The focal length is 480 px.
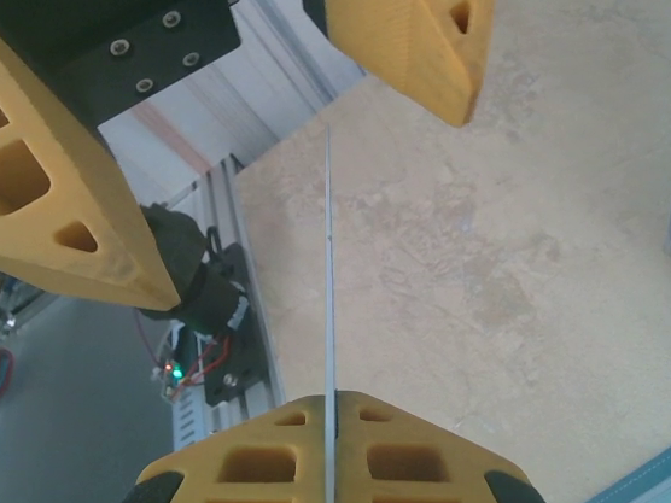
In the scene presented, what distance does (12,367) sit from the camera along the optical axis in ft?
2.434

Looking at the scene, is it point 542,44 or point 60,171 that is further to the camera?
point 542,44

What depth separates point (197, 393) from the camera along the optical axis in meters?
0.481

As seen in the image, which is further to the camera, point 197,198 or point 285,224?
point 197,198

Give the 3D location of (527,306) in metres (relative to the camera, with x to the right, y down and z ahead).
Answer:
(0.139, 0.040, 0.345)

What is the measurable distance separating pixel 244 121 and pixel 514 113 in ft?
1.352

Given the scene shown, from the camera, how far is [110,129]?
2.202ft

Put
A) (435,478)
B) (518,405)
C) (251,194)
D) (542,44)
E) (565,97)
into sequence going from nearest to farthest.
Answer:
(435,478)
(518,405)
(565,97)
(542,44)
(251,194)

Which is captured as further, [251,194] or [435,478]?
[251,194]

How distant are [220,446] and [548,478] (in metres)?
0.273

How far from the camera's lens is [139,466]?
0.469 metres

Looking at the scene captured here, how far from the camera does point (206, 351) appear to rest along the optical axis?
492mm

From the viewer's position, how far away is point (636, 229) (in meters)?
0.334

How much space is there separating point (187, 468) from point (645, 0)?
57.0 centimetres

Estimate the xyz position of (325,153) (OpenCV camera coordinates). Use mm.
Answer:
(-13, -124, 602)

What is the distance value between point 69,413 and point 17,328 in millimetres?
319

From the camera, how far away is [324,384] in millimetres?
404

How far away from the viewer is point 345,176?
1.810 ft

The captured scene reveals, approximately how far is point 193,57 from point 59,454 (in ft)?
1.893

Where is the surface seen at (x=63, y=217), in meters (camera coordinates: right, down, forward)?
(-0.044, -0.005, 0.075)

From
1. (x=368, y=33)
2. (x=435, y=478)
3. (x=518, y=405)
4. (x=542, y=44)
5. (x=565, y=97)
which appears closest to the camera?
(x=435, y=478)

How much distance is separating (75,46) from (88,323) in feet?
2.172

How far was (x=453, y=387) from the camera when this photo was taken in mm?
342
